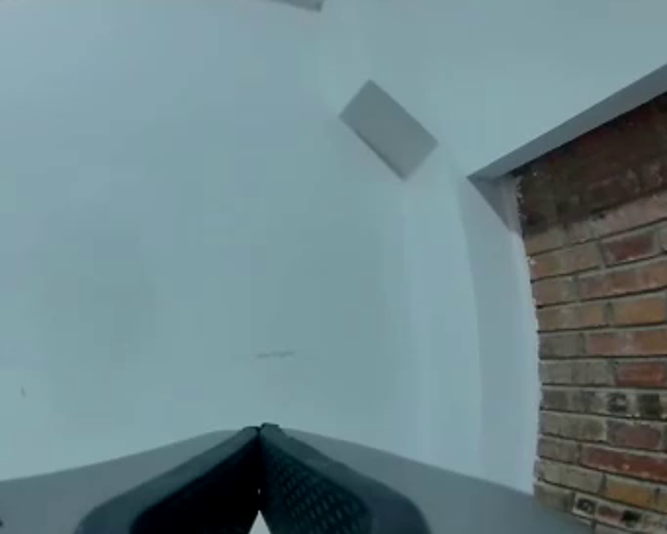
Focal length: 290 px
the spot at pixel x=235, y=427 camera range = 46.1 cm.
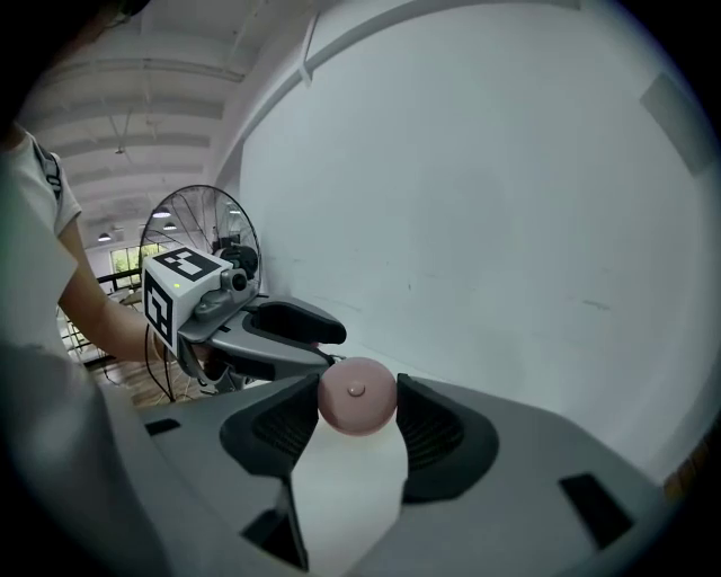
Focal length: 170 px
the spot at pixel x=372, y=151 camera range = 42.6 cm.
